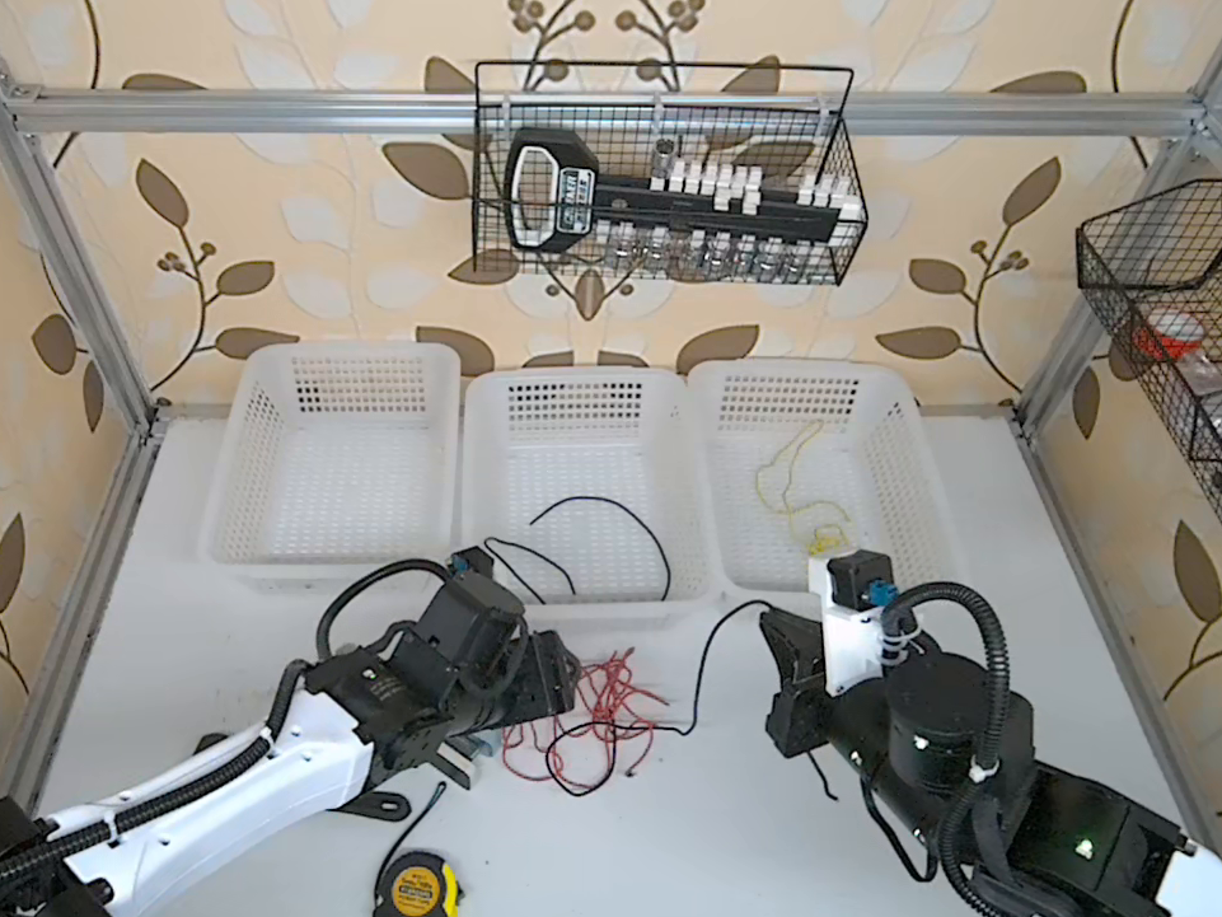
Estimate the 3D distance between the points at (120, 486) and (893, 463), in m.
0.965
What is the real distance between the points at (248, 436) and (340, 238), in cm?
25.4
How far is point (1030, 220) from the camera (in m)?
1.035
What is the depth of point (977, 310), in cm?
113.4
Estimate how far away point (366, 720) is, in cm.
57.6
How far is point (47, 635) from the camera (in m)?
1.071
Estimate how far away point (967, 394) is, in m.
1.231
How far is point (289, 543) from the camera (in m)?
1.100
